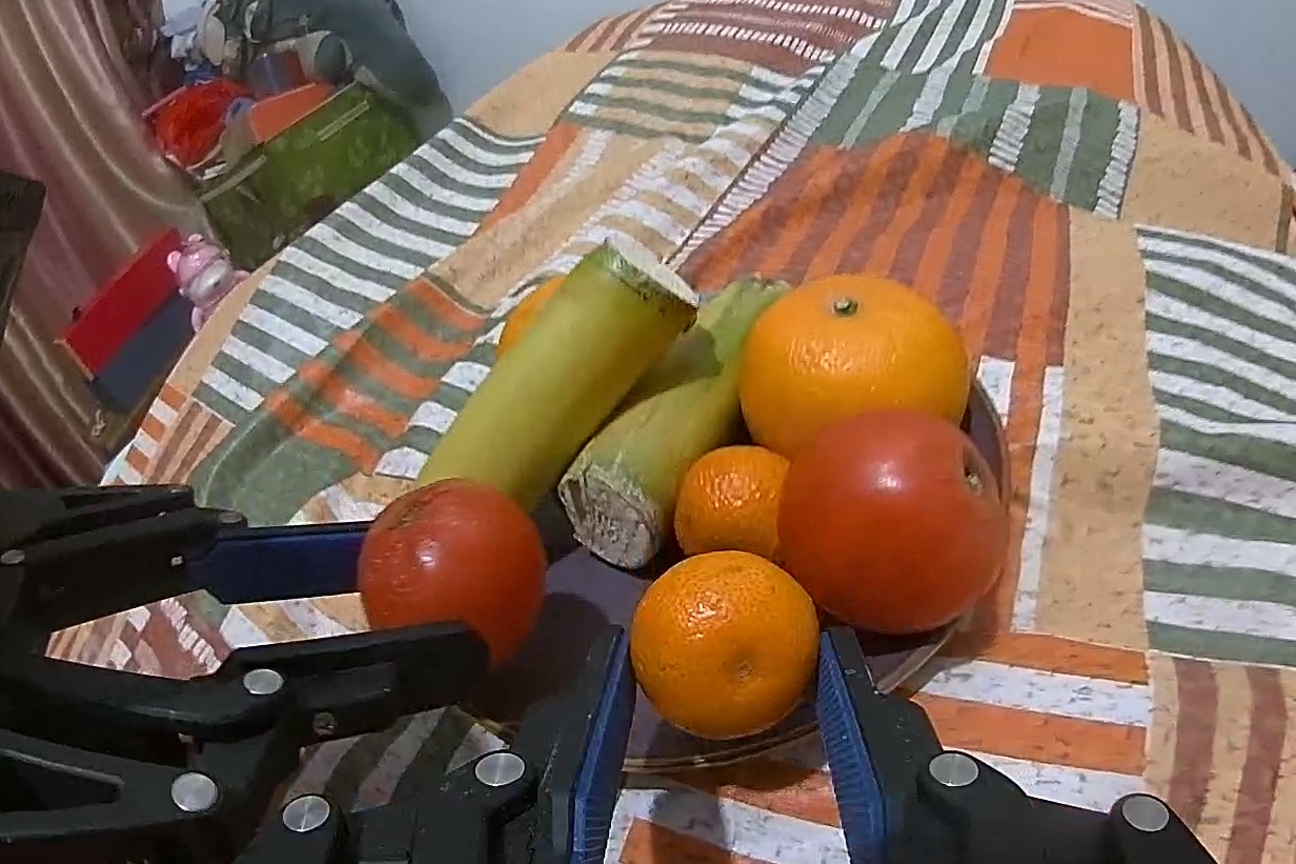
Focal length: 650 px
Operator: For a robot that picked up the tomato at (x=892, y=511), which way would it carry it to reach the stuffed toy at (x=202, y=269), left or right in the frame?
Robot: left
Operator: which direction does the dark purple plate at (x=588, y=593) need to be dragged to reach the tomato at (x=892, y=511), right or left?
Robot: right
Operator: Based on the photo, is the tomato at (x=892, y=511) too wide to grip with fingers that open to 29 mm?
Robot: yes
